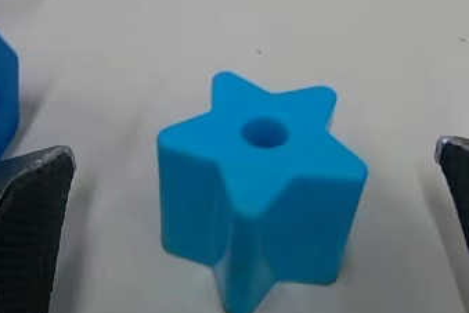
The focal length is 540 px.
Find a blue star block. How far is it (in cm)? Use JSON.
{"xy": [259, 193], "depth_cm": 8.6}
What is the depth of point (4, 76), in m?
0.121
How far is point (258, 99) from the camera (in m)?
0.104
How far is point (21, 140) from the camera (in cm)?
12.9
